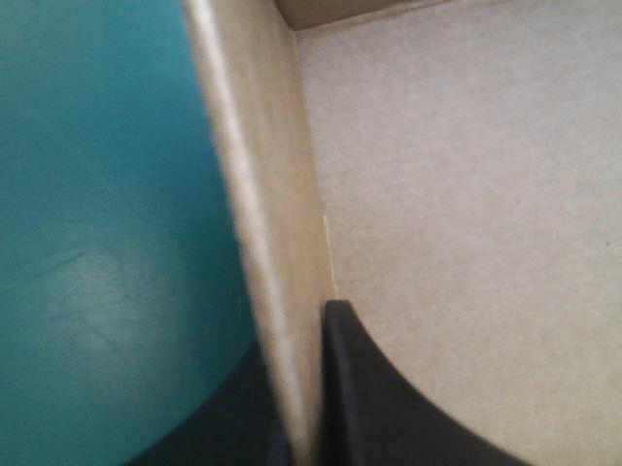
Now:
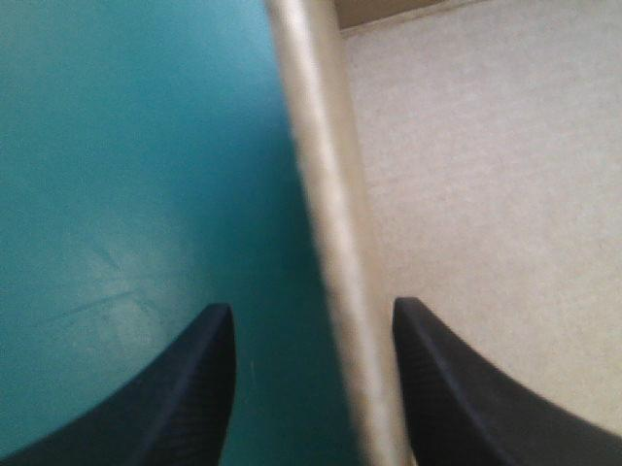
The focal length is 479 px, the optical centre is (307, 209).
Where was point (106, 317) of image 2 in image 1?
[122, 252]
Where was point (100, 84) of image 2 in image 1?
[135, 44]
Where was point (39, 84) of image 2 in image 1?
[81, 40]
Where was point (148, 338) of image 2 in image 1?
[158, 272]
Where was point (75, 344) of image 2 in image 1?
[92, 274]
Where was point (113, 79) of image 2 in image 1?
[146, 39]
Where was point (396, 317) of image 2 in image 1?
on the gripper
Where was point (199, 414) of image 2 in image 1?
on the gripper
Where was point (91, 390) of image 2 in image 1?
[103, 318]
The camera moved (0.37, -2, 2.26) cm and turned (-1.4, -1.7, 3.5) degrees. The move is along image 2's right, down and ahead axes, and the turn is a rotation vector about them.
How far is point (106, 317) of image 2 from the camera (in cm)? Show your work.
Same point in image 1: (122, 252)
Lens distortion: small
Without the rotation = (122, 252) rotated by (1.4, 1.7, -3.5) degrees = (141, 250)
Disparity in y = 250 - 317 = -67 px
Pixels from centre = 250 - 209 = 41 px
Depth = (focal length * move down - pixels from centre * move ahead) / disparity = (479 * (-2) - 41 * 2.26) / (-67) = (-958 - 92.66) / (-67) = -1050.66 / (-67) = 15.7 cm
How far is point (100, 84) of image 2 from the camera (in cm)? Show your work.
Same point in image 1: (135, 44)
Lens distortion: small
Without the rotation = (135, 44) rotated by (1.4, 1.7, -3.5) degrees = (139, 43)
Disparity in y = 43 - 84 = -41 px
Pixels from centre = 43 - 209 = -166 px
Depth = (focal length * move down - pixels from centre * move ahead) / disparity = (479 * (-2) - (-166) * 2.26) / (-41) = (-958 - (-375.16)) / (-41) = -582.84 / (-41) = 14.2 cm
